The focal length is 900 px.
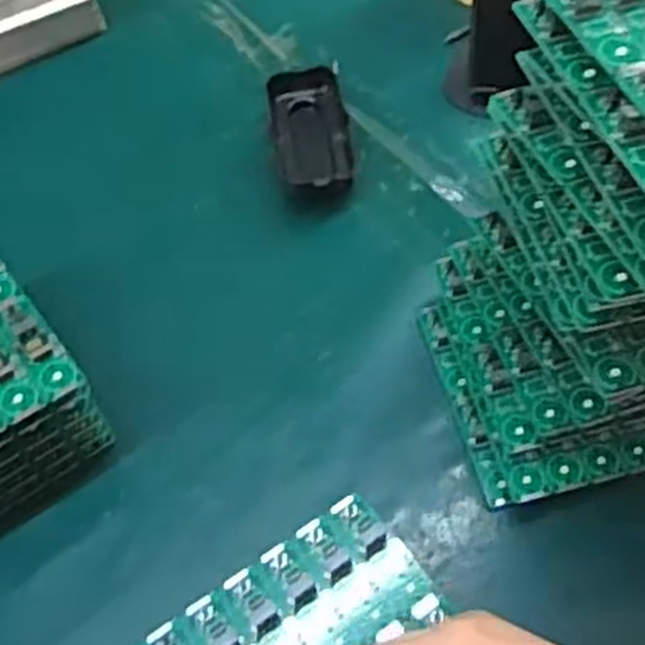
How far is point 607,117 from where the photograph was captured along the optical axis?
1.161ft

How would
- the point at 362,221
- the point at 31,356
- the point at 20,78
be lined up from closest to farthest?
1. the point at 31,356
2. the point at 362,221
3. the point at 20,78

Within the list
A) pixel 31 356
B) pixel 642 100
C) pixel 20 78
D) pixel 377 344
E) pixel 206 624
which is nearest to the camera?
pixel 642 100

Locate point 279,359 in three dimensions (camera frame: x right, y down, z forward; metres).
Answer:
(-0.025, 0.023, 0.544)

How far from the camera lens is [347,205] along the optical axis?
61.3cm

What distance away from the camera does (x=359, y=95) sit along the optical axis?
2.215 feet

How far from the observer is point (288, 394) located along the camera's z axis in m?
0.532

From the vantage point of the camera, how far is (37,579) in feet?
1.549

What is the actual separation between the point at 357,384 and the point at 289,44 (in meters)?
0.312

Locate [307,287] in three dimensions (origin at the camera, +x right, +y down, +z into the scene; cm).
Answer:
(-0.9, -2.2, 57.3)

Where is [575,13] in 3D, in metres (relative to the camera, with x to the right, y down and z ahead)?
(0.105, -0.127, 0.373)

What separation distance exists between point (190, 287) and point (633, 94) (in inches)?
12.33

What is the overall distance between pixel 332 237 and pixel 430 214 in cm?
6.8

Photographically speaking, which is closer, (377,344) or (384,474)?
(384,474)

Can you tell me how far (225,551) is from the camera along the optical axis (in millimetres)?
477

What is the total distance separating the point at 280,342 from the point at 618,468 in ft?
0.689

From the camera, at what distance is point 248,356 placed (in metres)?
0.547

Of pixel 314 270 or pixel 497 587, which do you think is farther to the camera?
pixel 314 270

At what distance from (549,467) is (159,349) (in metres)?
0.239

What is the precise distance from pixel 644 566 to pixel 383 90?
15.20 inches

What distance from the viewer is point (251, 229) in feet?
1.981

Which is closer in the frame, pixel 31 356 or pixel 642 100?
pixel 642 100

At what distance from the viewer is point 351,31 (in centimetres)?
71.7
